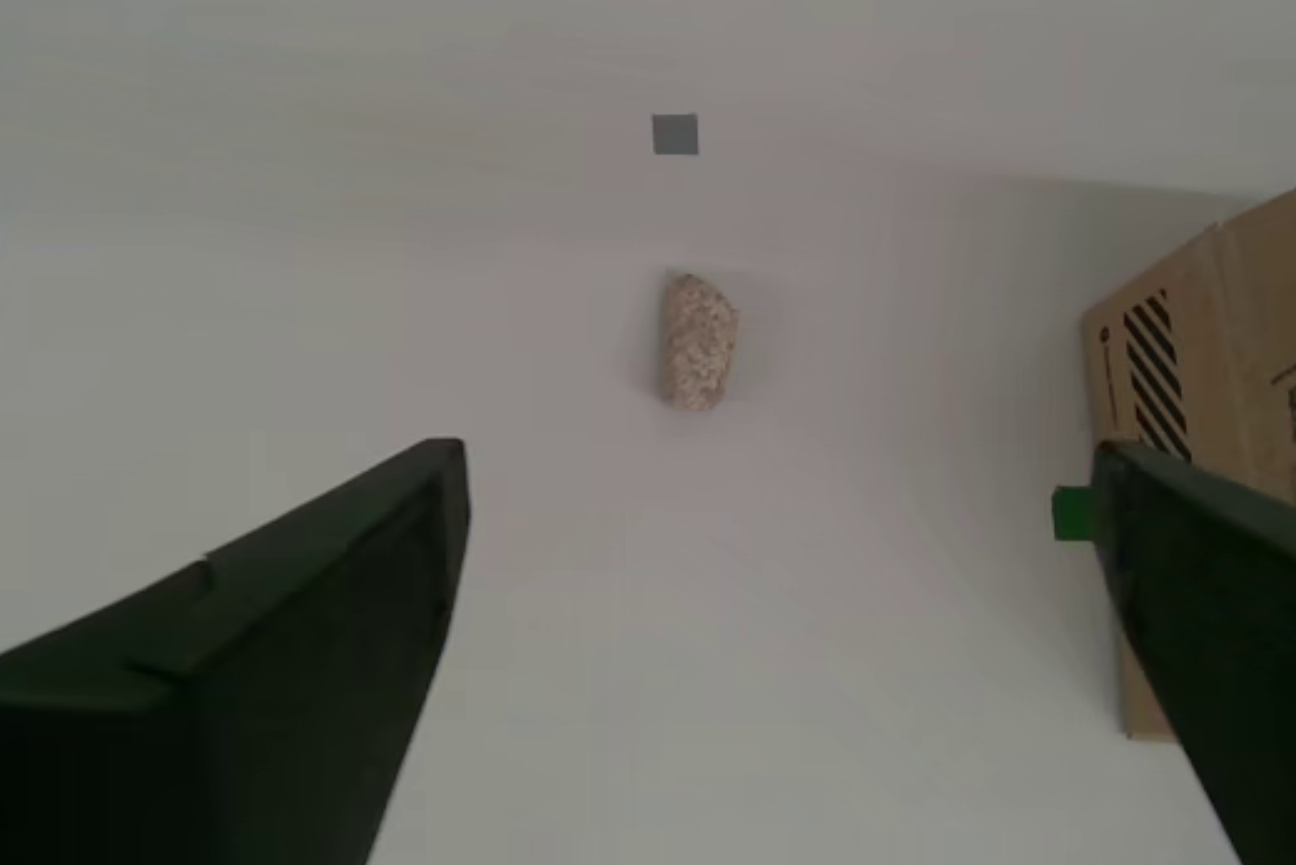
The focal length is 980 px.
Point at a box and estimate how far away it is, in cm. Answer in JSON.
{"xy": [1282, 355], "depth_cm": 33.3}
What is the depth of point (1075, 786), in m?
0.406
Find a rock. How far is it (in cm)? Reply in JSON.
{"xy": [701, 317], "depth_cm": 42.3}
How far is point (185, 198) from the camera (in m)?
0.445
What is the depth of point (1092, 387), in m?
0.460
